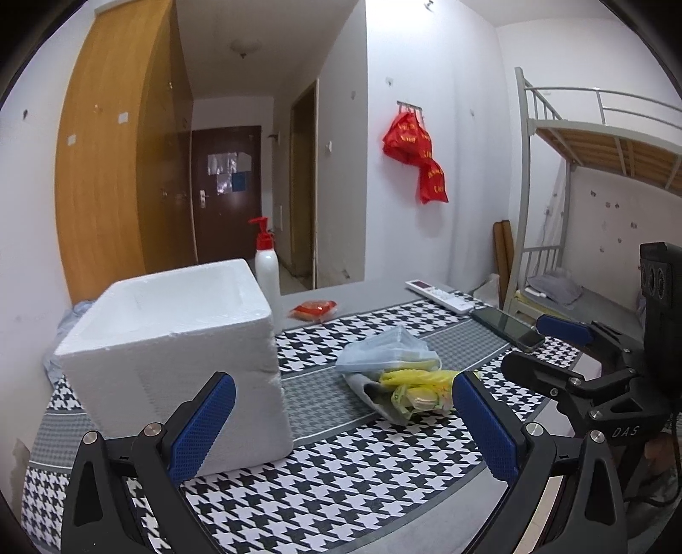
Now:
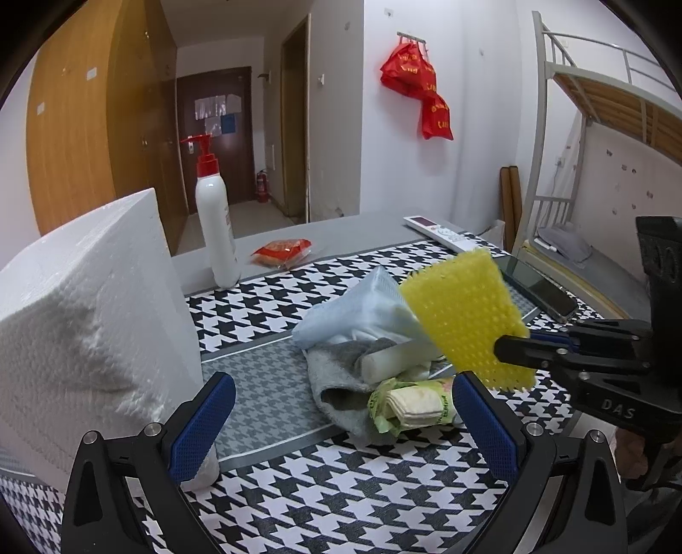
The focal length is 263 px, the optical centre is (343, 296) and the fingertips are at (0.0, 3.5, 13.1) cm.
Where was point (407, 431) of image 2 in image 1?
[415, 416]
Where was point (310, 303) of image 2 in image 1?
[341, 346]
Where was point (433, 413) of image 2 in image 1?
[432, 402]
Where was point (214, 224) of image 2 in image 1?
[271, 287]
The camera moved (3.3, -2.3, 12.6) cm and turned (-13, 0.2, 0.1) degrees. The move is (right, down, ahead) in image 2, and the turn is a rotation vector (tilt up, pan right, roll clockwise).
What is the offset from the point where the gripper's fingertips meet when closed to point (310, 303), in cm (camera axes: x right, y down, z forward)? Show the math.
Same point in image 1: (341, 346)
Lens distortion: small
Without the rotation = (341, 346) rotated by (13, -0.2, -0.1) degrees = (340, 286)
Shift in x = 340 - 310 = 30 px
Pixels from centre = 340 - 343 = -3 px
Depth = (focal length × move right - pixels from centre × move ahead) / shift = (263 × 3.3 - (-3) × 12.6) / 30 = (867.9 - (-37.8)) / 30 = 905.7 / 30 = 30.2 cm
Right of the camera = (x - centre x) × depth / focal length = (310 - 343) × 30.2 / 263 = -3.8 cm
Down from the camera = (y - centre y) × depth / focal length = (303 - 296) × 30.2 / 263 = 0.8 cm
From the fingertips = (right, down, depth) - fingertips = (-3.8, 0.8, 30.2) - (0.0, 3.5, 13.1) = (-3.8, -2.7, 17.1) cm
Is that point where the fingertips would close? no
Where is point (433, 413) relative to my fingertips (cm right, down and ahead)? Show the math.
Same point in image 1: (432, 402)
Lens distortion: large, but it mostly cancels out here
Without the rotation = (432, 402) rotated by (13, -0.2, -0.1) degrees = (426, 337)
Shift in y = 337 - 413 = -76 px
Pixels from centre = 337 - 296 = 41 px
Depth = (focal length × move down - pixels from centre × move ahead) / shift = (263 × (-2.3) - 41 × 12.6) / (-76) = (-604.9 - 516.6) / (-76) = -1121.5 / (-76) = 14.8 cm
Right of the camera ≈ 5.7 cm
Down from the camera ≈ 7.5 cm
From the fingertips = (right, down, depth) - fingertips = (5.7, 7.5, 14.8) - (0.0, 3.5, 13.1) = (5.7, 4.0, 1.7) cm
Is that point where the fingertips would close? no
